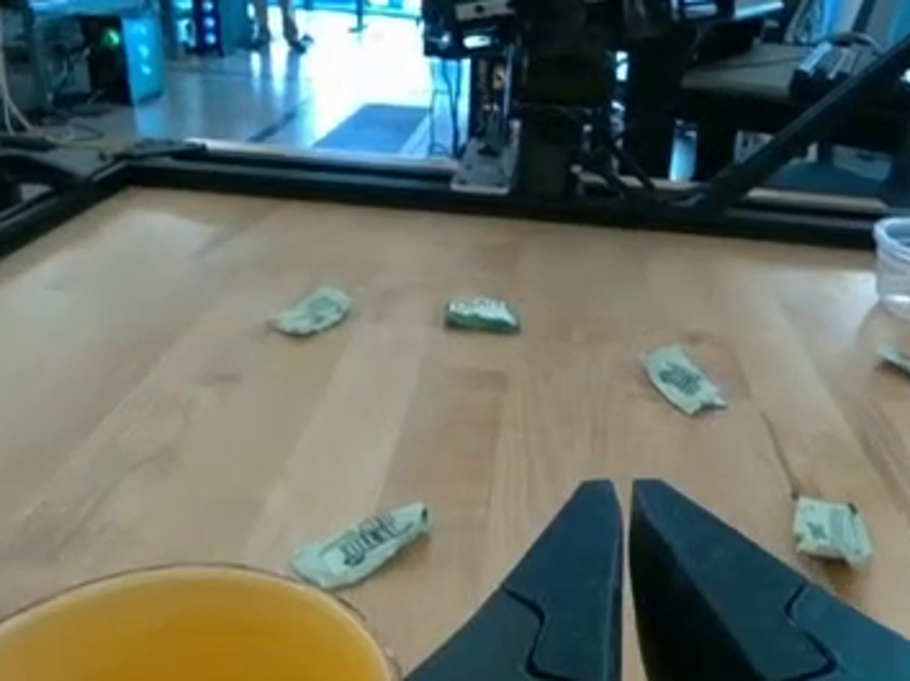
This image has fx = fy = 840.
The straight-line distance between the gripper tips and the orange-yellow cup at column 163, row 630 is 0.104 m.
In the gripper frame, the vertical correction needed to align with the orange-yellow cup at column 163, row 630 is 0.049 m down.
